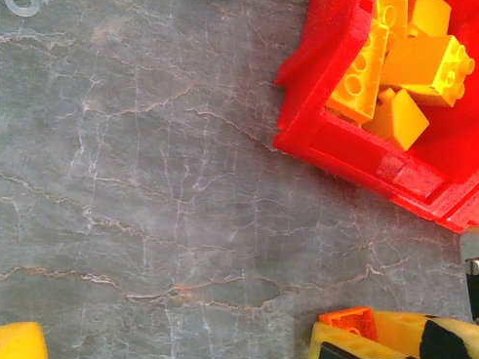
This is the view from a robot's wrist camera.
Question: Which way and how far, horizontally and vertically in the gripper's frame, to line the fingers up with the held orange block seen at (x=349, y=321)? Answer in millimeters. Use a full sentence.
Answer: The in-plane displacement from the gripper axis to the held orange block seen at (x=349, y=321) amounts to 68 millimeters right and 86 millimeters down.

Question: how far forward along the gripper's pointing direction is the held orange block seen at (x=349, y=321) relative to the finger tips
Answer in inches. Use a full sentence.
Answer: Ignoring sideways offset, the held orange block seen at (x=349, y=321) is ahead of the fingertips along the gripper's pointing direction by 3.8 inches.

